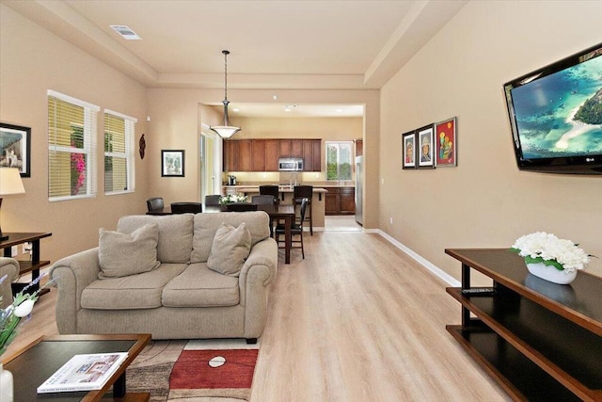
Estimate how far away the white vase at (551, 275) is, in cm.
186.4
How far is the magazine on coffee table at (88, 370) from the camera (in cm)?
147.4
